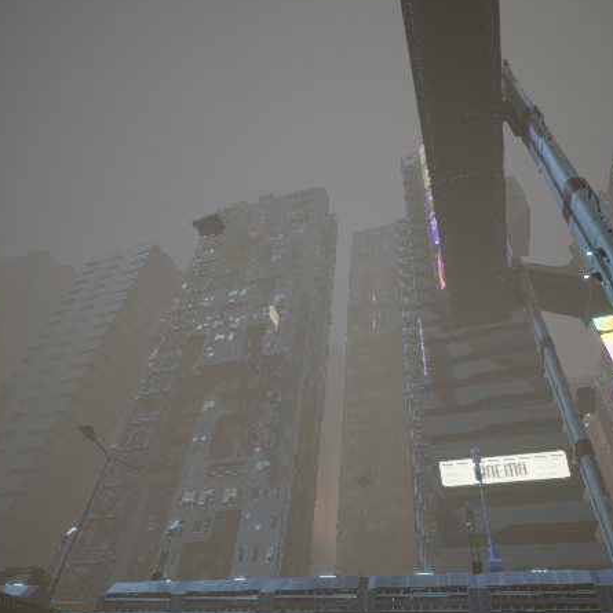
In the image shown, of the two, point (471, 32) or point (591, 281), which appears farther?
point (591, 281)

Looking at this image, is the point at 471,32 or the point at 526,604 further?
the point at 471,32

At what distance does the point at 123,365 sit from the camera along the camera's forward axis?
79.8 meters

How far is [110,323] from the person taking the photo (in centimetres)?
7969

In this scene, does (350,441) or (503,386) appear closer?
(503,386)

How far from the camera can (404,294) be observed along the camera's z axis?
202 feet

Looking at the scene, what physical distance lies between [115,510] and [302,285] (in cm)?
3813

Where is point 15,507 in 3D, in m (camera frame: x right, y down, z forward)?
(-36.68, 25.69, 57.03)

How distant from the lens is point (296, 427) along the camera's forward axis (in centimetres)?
4993

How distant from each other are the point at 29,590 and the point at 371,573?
1680 inches

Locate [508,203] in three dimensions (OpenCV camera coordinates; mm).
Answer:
(31561, -15876, 67560)

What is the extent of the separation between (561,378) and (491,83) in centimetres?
2144

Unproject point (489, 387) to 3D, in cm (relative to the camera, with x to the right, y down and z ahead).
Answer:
(1807, 807, 4180)

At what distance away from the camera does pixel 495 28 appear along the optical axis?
29.4 metres

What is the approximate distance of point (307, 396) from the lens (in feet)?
198

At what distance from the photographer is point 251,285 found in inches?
2659

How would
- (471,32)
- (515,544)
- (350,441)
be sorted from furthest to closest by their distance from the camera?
(350,441), (515,544), (471,32)

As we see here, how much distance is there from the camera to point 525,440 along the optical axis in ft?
121

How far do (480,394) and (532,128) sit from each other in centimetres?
2481

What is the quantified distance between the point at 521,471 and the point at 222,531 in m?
30.7

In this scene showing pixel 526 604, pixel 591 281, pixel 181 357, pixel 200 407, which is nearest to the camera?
pixel 526 604

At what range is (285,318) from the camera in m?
59.3

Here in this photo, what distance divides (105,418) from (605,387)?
76184 millimetres
